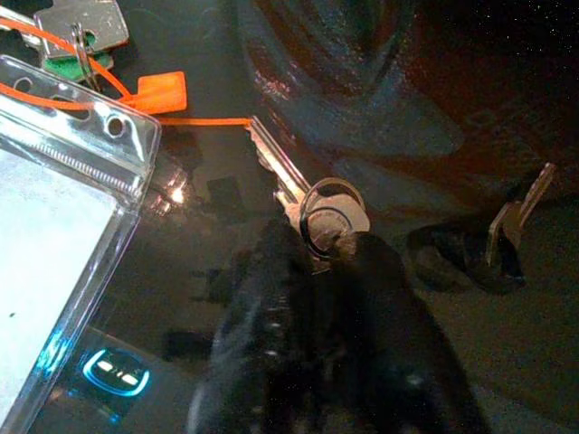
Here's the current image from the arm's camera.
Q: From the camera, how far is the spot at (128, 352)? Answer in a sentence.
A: Seen from the camera, the spot at (128, 352) lies at a depth of 10.5 centimeters.
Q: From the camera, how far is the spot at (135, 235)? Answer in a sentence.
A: Seen from the camera, the spot at (135, 235) lies at a depth of 11.2 centimeters.
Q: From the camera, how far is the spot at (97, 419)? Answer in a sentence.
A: Seen from the camera, the spot at (97, 419) lies at a depth of 10.0 centimeters.
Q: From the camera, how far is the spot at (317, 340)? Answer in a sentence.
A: Seen from the camera, the spot at (317, 340) lies at a depth of 7.7 centimeters.
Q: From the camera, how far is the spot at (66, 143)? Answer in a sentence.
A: Seen from the camera, the spot at (66, 143) lies at a depth of 10.4 centimeters.
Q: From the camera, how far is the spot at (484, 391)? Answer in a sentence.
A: Seen from the camera, the spot at (484, 391) lies at a depth of 11.7 centimeters.
